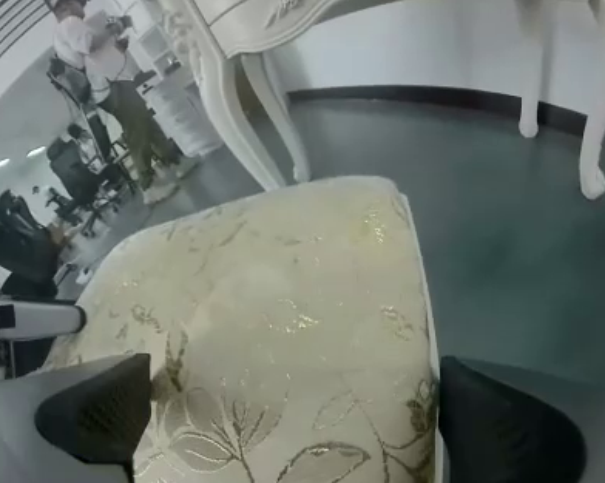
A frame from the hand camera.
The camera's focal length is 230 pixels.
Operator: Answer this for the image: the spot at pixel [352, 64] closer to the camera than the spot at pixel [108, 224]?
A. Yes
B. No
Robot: A
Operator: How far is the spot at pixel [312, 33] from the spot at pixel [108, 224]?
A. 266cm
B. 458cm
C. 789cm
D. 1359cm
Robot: A
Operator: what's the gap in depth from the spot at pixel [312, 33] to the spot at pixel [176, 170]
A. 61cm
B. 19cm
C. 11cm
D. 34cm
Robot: A
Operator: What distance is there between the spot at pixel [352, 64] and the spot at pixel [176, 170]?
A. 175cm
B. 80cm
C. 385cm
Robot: A
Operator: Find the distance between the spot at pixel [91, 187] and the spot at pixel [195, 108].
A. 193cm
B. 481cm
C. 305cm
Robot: A
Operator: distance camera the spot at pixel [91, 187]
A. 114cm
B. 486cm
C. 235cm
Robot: C
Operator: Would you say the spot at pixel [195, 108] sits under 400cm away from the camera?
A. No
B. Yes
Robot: B
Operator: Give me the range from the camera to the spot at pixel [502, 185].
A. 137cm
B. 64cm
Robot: B
